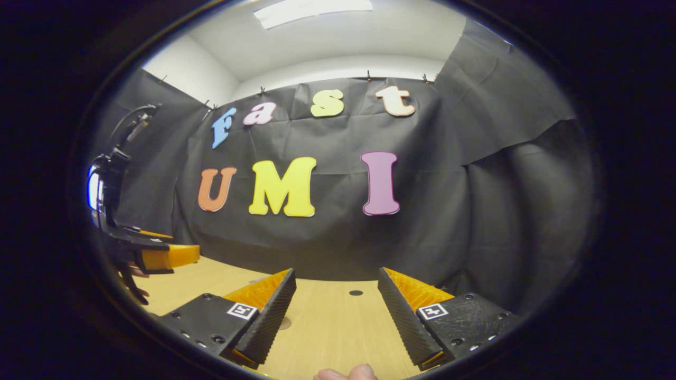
the spot at pixel (448, 148) distance from lens: 67 cm
straight-line distance the spot at pixel (373, 91) to the spot at pixel (208, 215): 140 cm
range to the spot at pixel (227, 133): 102 cm
the spot at pixel (208, 215) camera depth: 85 cm
distance from camera to the spot at pixel (258, 77): 167 cm
the spot at pixel (270, 217) z-depth: 79 cm
